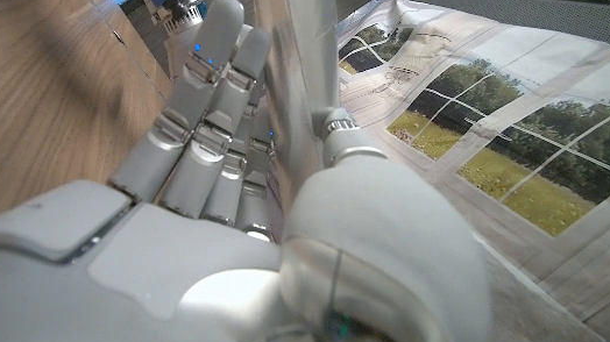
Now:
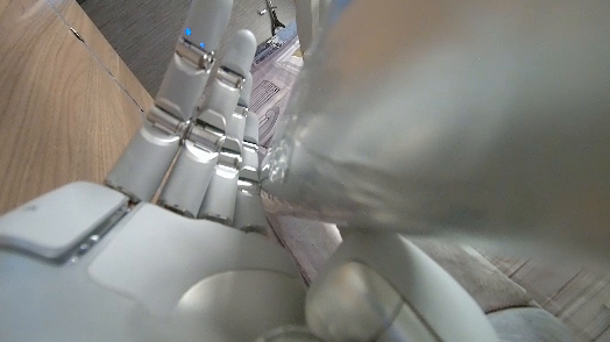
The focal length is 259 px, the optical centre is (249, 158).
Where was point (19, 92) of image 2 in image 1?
[58, 82]
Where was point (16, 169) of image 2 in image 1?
[47, 151]
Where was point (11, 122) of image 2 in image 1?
[47, 108]
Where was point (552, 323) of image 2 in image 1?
out of view
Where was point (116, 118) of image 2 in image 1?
[149, 116]
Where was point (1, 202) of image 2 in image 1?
[29, 181]
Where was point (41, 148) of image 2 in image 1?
[73, 135]
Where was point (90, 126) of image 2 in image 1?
[122, 120]
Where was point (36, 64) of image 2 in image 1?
[78, 59]
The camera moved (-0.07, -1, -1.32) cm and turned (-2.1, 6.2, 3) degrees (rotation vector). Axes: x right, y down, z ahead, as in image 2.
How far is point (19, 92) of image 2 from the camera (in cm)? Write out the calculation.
In image 1: (58, 82)
Lens distortion: small
Corrected for the turn = (58, 82) rotated by (2.1, -6.2, -3) degrees = (4, 76)
Parallax in y = 76 - 92 = -16 px
Pixels from centre = 76 - 158 = -82 px
Depth = (focal length · move down - pixels from centre · move ahead) / parallax = (259 · (-1) - (-82) · (-1.32)) / (-16) = (-259 - 108.24) / (-16) = -367.24 / (-16) = 23.0 cm
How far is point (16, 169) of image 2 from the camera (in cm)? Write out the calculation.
In image 1: (47, 151)
Lens distortion: small
Corrected for the turn = (47, 151) rotated by (2.1, -6.2, -3) degrees = (-3, 153)
Parallax in x = -3 - 16 = -19 px
Pixels from centre = -3 - 249 = -252 px
Depth = (focal length · move right - pixels from centre · move ahead) / parallax = (259 · (-0.07) - (-252) · (-1.32)) / (-19) = (-18.13 - 332.64) / (-19) = -350.77 / (-19) = 18.5 cm
